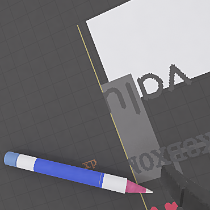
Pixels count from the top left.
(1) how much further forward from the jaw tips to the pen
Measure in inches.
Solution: approx. 0.9 inches
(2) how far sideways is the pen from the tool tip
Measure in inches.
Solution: left: 0.1 inches
